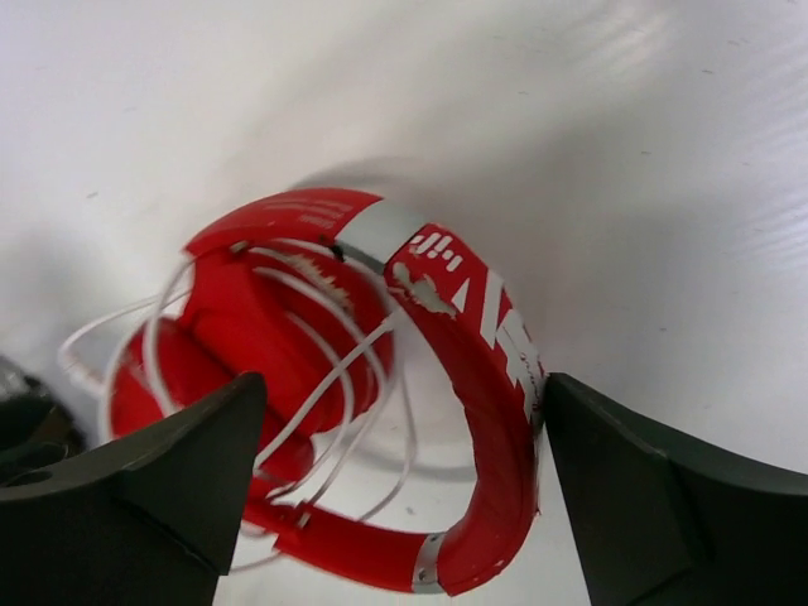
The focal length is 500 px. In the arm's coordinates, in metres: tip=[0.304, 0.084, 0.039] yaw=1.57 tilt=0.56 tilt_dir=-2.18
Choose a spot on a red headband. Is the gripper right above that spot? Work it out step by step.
Red headband: pixel (486, 341)
Spot straight below the gripper: (466, 304)
Offset right in the image ≈ 0.027 m
Offset up in the image ≈ 0.026 m (measured parallel to the ground, though from here the point appears below the landing spot)
Image right, in the arm's axes = (cos(yaw), sin(yaw)) = (cos(1.57), sin(1.57)) = (0.001, 1.000)
Image up, in the arm's axes = (-sin(yaw), cos(yaw)) = (-1.000, 0.001)
Move = offset right * image right + offset up * image up = 0.027 * (0.001, 1.000) + 0.026 * (-1.000, 0.001) = (-0.026, 0.027) m
New position = tip + move = (0.304, 0.084) + (-0.026, 0.027) = (0.278, 0.111) m
Distance to move = sqrt((-0.026)^2 + 0.027^2) = 0.037 m
Lined up (within 0.02 m)? 0.037 >= 0.02, so no
